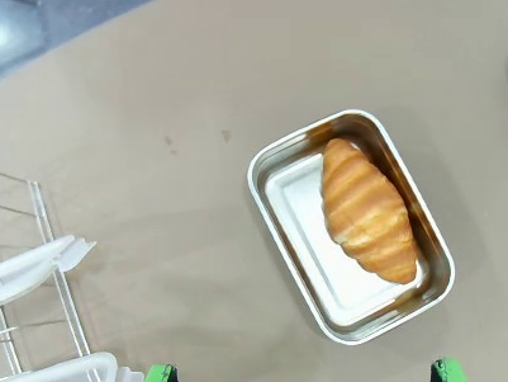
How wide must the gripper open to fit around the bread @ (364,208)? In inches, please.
3
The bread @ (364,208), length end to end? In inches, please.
5
